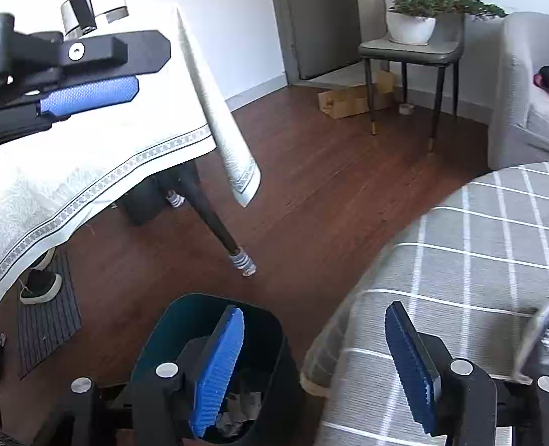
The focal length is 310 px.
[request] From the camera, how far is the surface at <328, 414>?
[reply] Approx. 4.9 inches
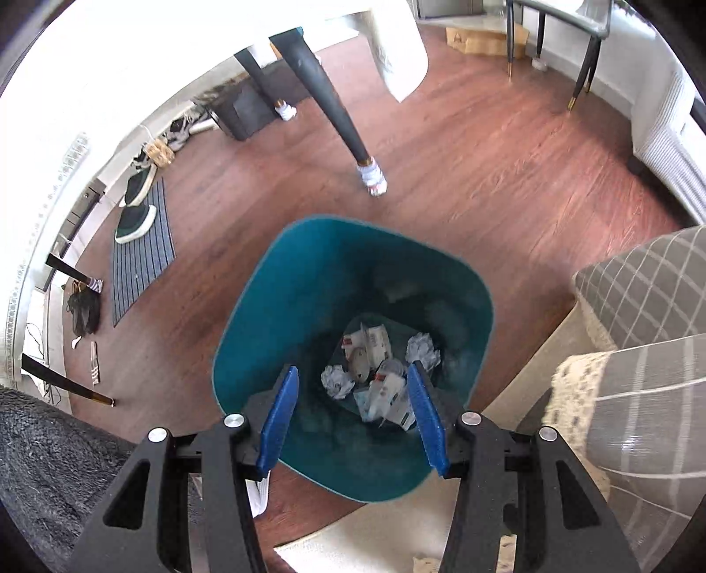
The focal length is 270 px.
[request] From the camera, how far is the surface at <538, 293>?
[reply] Approx. 17.9 inches
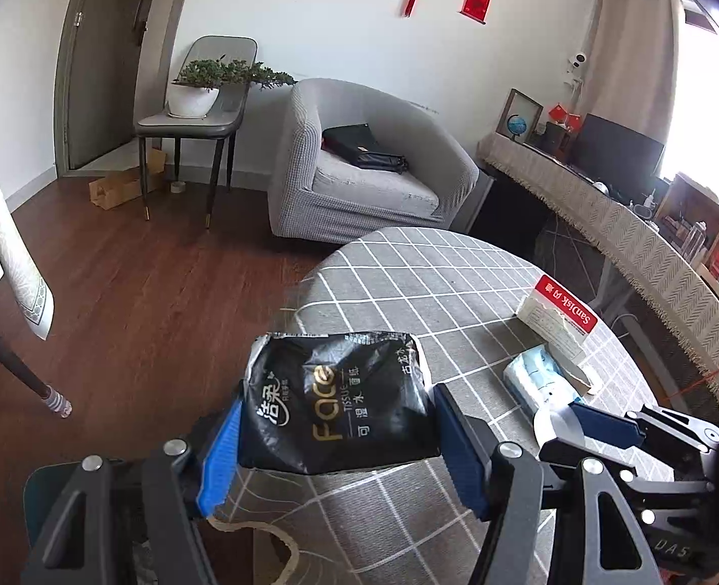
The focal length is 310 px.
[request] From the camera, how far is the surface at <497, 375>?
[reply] Approx. 8.6 inches
